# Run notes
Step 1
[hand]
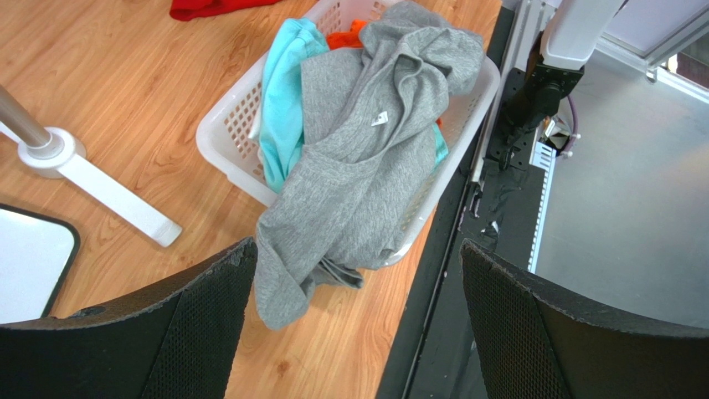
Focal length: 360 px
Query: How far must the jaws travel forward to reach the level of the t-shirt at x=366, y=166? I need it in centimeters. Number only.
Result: 16.8
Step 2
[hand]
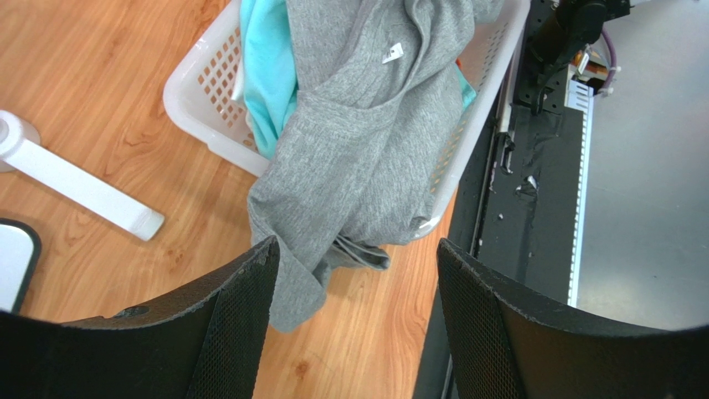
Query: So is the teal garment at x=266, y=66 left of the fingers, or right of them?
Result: left
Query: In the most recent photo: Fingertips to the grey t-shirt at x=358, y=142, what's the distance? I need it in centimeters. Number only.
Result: 12.2
